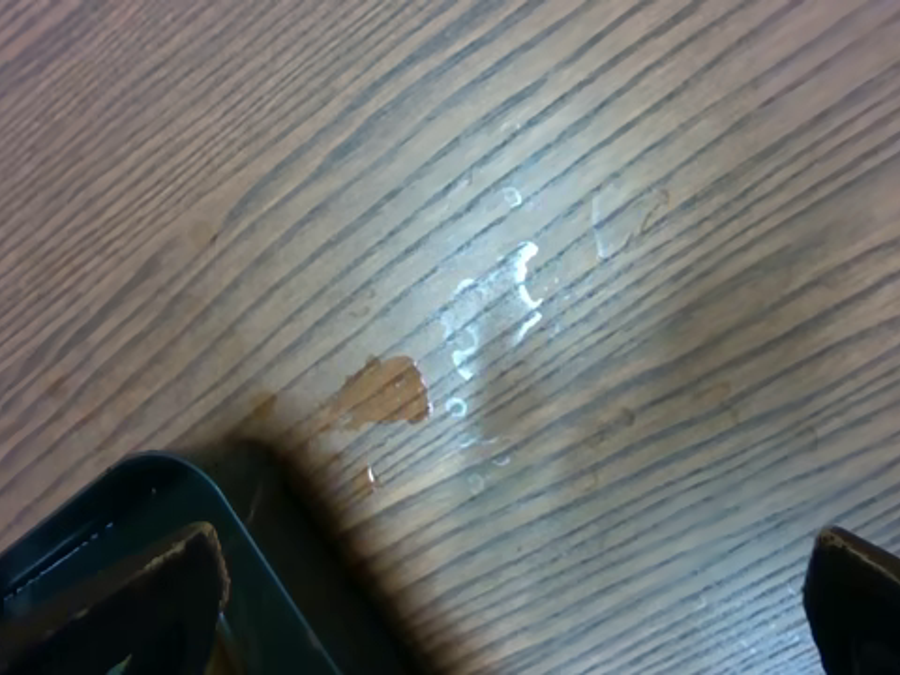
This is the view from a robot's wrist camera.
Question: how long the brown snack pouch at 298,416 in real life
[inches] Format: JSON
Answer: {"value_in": null}

